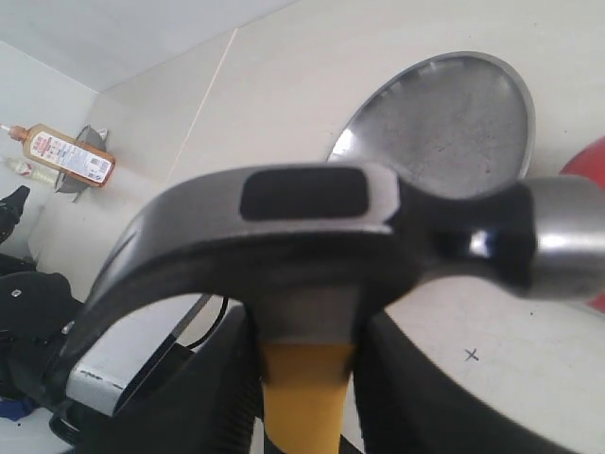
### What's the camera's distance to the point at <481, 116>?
33.0 centimetres.

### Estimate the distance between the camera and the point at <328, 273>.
7.6 centimetres.

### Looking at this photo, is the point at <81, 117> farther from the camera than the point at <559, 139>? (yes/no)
Yes.

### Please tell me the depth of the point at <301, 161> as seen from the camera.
50.6 centimetres.

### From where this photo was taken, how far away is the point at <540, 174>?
28.8 centimetres.

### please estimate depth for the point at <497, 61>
32.7 centimetres.

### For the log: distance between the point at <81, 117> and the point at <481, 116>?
172.4 centimetres.

